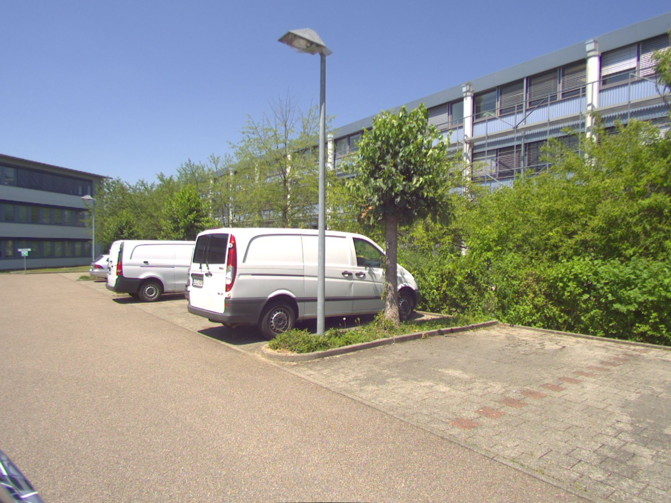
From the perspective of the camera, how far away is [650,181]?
7.38 metres

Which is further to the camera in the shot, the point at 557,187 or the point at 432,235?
the point at 432,235

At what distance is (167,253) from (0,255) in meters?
36.1

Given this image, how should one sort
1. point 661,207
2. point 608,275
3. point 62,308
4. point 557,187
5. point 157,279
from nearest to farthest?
point 608,275 → point 661,207 → point 557,187 → point 62,308 → point 157,279

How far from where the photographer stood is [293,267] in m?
7.11

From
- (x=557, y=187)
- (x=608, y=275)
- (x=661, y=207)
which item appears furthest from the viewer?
(x=557, y=187)

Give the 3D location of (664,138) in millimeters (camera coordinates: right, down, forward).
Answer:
(5884, -1964, 7588)

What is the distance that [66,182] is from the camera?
140 ft

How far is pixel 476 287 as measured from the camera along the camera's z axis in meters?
9.31

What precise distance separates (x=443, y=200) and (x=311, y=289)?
109 inches

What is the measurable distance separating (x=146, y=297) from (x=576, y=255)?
1131cm

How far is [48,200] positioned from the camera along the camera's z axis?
40.7m

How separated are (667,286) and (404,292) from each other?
4.01 m

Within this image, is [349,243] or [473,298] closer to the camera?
[349,243]

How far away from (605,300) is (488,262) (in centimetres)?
260

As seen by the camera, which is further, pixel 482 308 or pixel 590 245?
pixel 482 308

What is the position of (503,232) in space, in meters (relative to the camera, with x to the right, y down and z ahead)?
(4.04, -0.46, 10.16)

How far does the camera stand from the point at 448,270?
9605mm

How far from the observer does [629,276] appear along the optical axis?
6760 millimetres

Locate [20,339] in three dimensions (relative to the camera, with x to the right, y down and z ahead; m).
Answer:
(-5.59, 1.52, 7.31)

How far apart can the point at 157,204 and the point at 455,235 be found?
25999 millimetres

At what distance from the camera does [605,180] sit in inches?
320

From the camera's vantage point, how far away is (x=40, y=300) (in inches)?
547
